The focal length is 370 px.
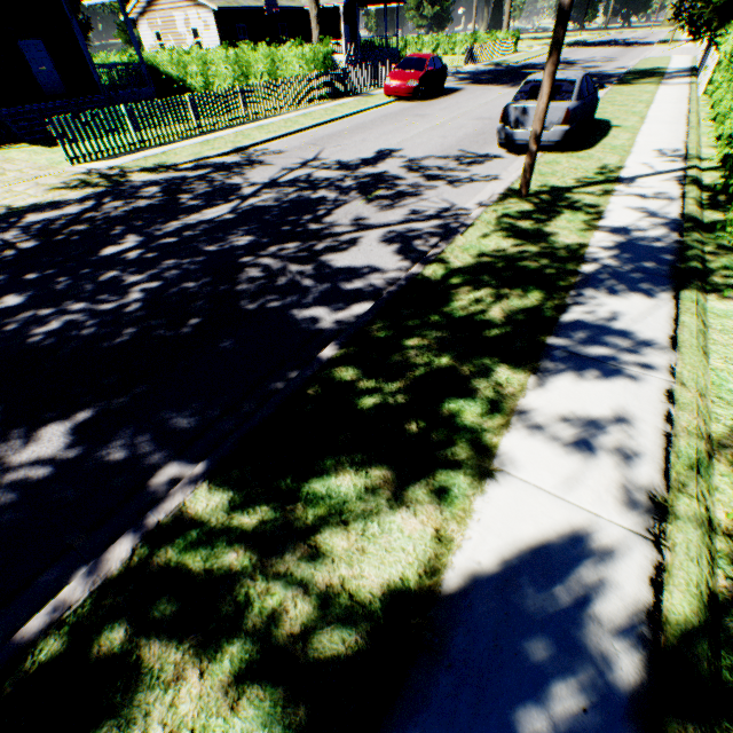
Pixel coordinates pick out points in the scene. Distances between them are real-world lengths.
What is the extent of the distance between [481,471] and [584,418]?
115 cm

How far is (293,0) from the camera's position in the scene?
3344 cm

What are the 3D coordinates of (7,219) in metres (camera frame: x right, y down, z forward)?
(-7.99, -3.28, 8.16)

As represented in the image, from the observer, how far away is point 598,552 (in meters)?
2.46

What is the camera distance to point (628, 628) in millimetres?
2146

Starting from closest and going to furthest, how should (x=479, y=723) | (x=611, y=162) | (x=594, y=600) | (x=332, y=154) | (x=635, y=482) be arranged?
1. (x=479, y=723)
2. (x=594, y=600)
3. (x=635, y=482)
4. (x=611, y=162)
5. (x=332, y=154)

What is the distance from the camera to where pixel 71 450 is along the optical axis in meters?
3.42

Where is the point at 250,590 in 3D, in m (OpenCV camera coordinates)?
(-0.76, 1.46, 2.38)

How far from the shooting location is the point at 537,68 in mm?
27062

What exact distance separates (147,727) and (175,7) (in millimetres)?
43546

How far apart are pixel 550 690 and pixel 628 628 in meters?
0.61

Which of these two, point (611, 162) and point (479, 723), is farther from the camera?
point (611, 162)

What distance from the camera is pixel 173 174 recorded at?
33.7ft

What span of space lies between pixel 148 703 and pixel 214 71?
2869 centimetres

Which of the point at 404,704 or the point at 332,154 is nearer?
the point at 404,704

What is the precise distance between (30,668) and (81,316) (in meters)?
4.33

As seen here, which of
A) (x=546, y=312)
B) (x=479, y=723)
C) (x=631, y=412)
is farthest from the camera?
(x=546, y=312)

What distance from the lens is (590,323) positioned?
14.0 ft

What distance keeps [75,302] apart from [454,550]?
6069mm

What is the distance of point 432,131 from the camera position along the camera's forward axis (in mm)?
12883

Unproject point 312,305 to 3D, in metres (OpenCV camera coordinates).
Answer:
(-0.75, -0.85, 5.05)

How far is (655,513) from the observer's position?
263 centimetres

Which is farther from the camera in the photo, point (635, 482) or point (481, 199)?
point (481, 199)
